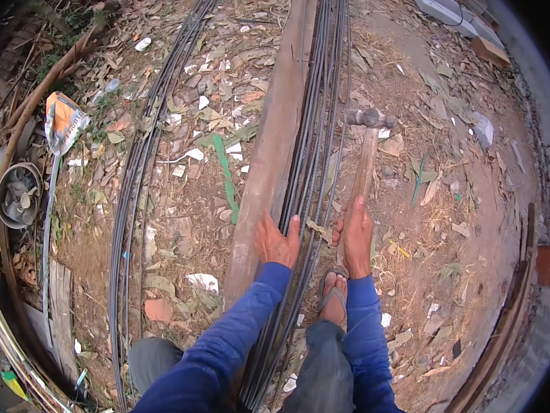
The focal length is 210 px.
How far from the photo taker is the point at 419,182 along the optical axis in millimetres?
636

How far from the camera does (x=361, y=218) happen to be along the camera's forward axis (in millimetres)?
371

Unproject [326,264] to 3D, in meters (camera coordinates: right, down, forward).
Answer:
(0.163, 0.180, 0.636)

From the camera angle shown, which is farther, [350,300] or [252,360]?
[252,360]

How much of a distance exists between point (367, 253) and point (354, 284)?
68 millimetres

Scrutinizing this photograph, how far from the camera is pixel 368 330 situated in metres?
0.32

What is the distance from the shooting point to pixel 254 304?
0.38 meters

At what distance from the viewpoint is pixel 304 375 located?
0.967ft

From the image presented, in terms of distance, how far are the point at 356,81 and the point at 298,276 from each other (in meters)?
0.72

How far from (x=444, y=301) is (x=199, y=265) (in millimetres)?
950

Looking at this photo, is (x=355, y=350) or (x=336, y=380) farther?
(x=355, y=350)

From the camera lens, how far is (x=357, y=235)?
36.5cm

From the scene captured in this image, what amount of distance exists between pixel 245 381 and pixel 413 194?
0.88 m

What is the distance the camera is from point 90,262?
23.80 inches

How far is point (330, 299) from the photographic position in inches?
22.98

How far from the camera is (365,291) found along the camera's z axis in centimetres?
35.5

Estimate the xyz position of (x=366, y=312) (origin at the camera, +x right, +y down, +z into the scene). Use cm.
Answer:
(17.7, 19.4, 33.6)

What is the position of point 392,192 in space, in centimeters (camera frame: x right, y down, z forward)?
(39.8, -5.1, 63.8)

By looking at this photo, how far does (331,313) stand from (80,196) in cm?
106.8

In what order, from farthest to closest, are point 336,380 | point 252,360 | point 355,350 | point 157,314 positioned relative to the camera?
point 157,314 > point 252,360 > point 355,350 > point 336,380

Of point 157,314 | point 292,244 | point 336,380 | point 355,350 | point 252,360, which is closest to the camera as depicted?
point 336,380

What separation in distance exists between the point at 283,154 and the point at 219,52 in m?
0.54

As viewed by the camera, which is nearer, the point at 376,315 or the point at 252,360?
the point at 376,315
